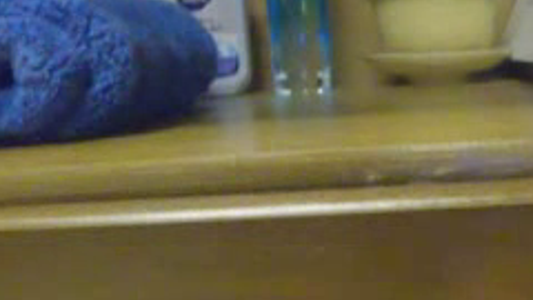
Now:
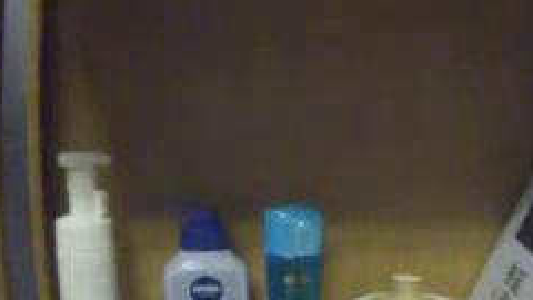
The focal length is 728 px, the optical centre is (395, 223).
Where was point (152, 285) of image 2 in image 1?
hidden
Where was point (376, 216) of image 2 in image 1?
out of view
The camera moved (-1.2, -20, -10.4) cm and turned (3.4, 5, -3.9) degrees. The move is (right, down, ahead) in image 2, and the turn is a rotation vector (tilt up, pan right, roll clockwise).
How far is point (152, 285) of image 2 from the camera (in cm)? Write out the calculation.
Same point in image 1: hidden, so can't triangulate
Depth ≈ 59.6 cm
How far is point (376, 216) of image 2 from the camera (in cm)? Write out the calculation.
Same point in image 1: out of view, so can't triangulate
Depth ≈ 60.0 cm
